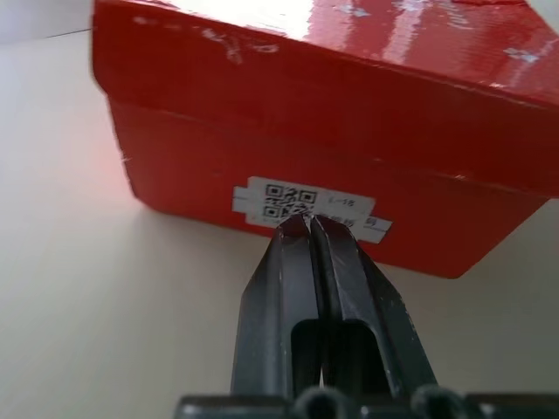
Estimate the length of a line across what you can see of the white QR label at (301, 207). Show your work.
Real span ≈ 5.4 cm
Edges: (233, 197), (391, 222)
Apparent span = √((391 - 233)² + (222 - 197)²) = 160 px
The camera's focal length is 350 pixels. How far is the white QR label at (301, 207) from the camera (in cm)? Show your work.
Distance = focal length × real span / apparent span = 350 × 5.4 / 160 = 11.8 cm
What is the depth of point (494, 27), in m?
0.110
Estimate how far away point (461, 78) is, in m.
0.080
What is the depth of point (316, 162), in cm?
9.9
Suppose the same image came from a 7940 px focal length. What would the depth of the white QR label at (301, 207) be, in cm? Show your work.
Distance = focal length × real span / apparent span = 7940 × 5.4 / 160 = 268.0 cm
